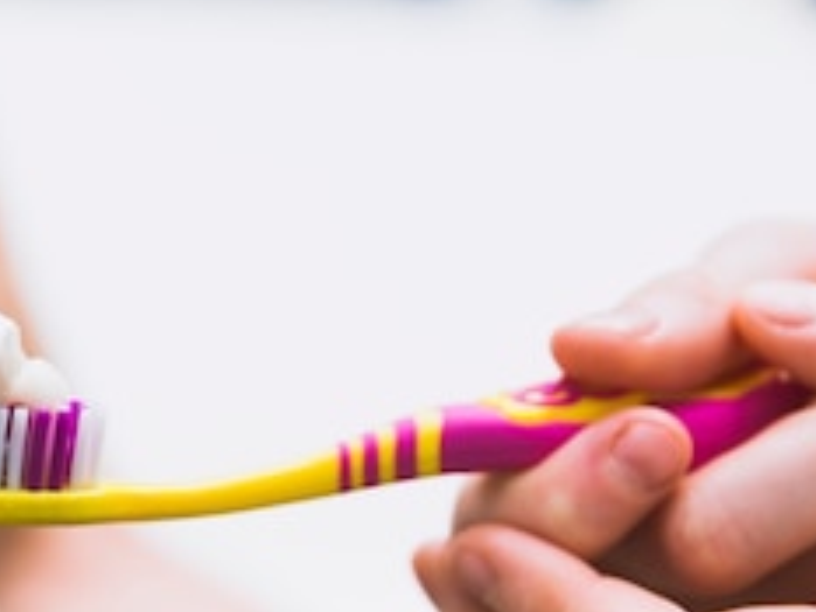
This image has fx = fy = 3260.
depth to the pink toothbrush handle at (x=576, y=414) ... 47.8 cm
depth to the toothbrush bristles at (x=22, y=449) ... 44.9 cm
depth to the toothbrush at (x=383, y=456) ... 46.7 cm
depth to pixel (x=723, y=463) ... 47.4 cm
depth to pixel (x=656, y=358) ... 47.6 cm
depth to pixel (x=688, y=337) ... 47.7 cm
